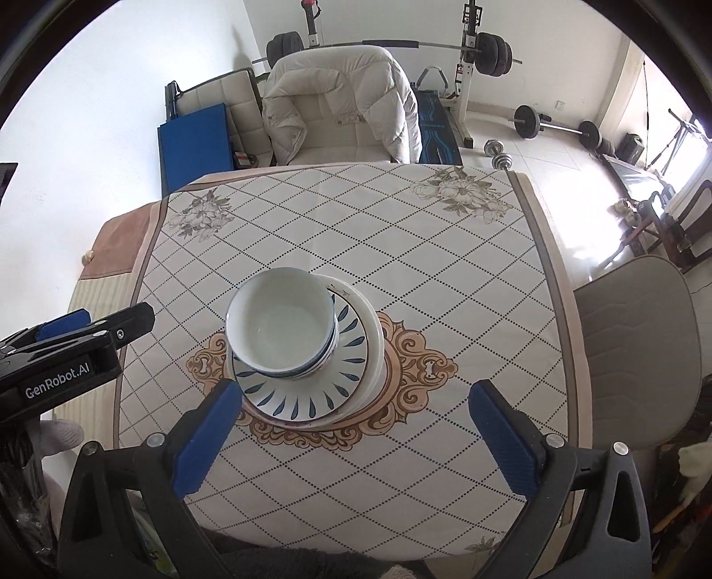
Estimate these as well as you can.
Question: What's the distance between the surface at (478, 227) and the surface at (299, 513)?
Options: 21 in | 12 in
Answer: 21 in

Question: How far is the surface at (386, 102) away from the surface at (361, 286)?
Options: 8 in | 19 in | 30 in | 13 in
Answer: 30 in

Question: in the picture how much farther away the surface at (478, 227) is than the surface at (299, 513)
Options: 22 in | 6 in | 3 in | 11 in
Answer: 6 in

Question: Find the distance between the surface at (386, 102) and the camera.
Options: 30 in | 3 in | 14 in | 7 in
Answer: 30 in

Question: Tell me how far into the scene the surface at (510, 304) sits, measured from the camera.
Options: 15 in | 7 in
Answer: 15 in

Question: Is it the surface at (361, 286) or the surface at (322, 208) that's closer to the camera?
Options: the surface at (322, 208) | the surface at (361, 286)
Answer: the surface at (361, 286)

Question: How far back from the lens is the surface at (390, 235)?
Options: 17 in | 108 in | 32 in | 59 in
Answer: 17 in

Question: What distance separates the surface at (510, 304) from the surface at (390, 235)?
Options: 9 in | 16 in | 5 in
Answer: 9 in

